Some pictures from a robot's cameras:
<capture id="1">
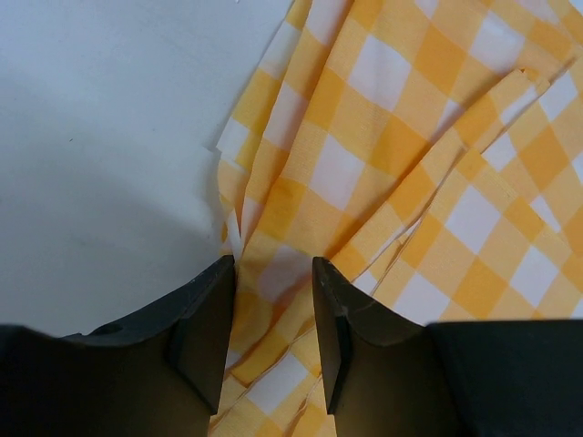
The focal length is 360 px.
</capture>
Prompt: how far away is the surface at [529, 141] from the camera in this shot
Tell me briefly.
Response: I'd estimate 18.4 centimetres.

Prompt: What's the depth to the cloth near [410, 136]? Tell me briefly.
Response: The depth is 16.6 centimetres.

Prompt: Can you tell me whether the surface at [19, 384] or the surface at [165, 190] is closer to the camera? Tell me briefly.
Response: The nearer one is the surface at [19, 384].

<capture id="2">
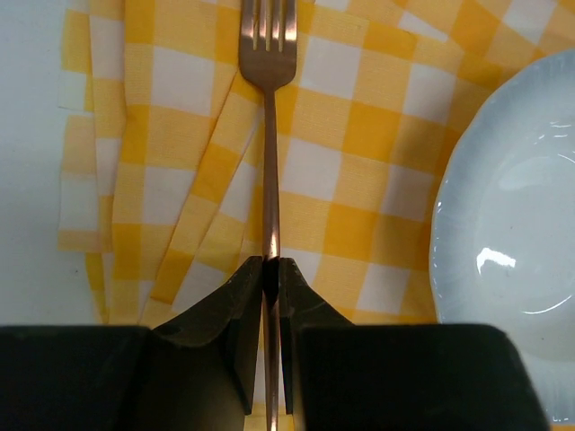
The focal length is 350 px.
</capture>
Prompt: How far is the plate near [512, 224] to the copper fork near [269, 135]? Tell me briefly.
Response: roughly 14.1 centimetres

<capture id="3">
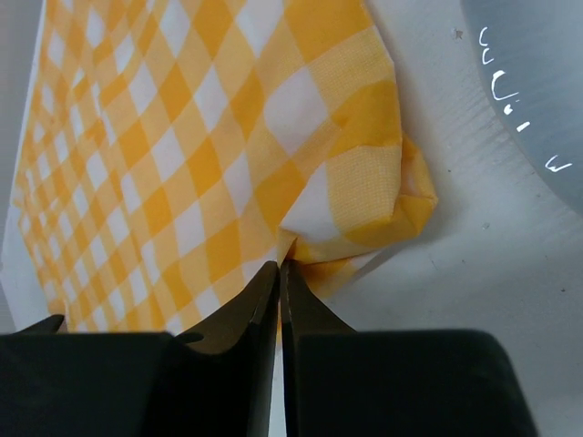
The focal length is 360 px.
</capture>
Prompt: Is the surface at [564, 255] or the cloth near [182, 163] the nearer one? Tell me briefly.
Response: The closer one is the surface at [564, 255].

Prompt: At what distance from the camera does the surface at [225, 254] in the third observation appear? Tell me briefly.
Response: The depth is 19.7 centimetres.

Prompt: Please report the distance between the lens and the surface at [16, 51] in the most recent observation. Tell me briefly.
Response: 37.6 centimetres.

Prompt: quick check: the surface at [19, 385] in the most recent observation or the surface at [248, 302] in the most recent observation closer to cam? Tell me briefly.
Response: The surface at [19, 385] in the most recent observation is nearer the lens.

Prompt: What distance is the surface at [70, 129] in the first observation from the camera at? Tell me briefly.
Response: 13.5 centimetres or so.

